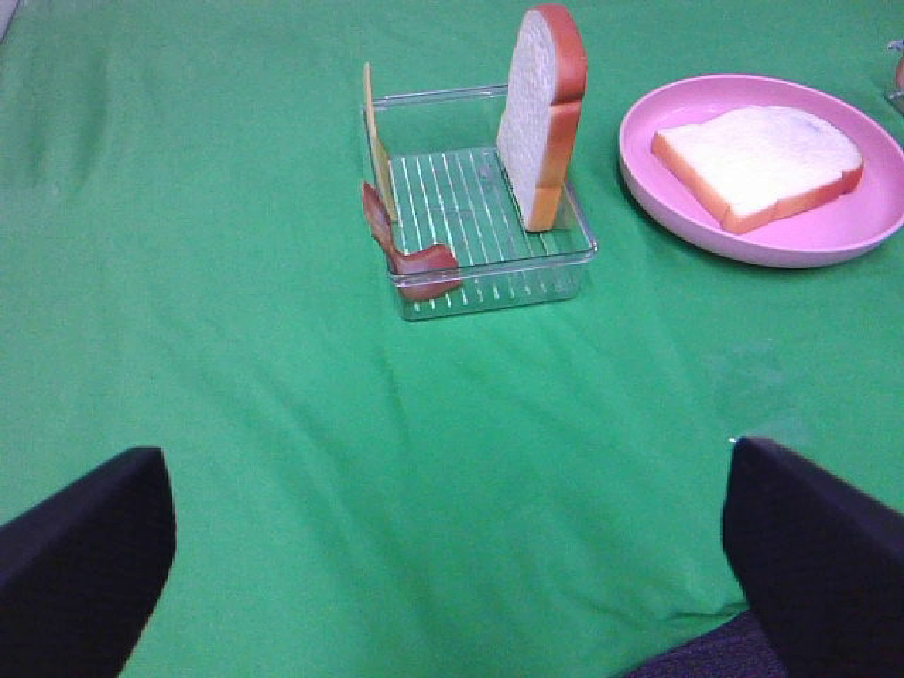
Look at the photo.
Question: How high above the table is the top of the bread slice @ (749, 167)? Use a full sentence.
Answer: The top of the bread slice @ (749, 167) is 33 millimeters above the table.

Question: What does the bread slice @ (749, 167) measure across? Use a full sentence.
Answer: The bread slice @ (749, 167) is roughly 131 millimeters across.

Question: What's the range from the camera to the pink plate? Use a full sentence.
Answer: The z-distance from the camera to the pink plate is 509 millimeters.

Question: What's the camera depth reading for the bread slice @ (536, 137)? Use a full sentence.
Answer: In camera coordinates, the bread slice @ (536, 137) has a depth of 472 millimeters.

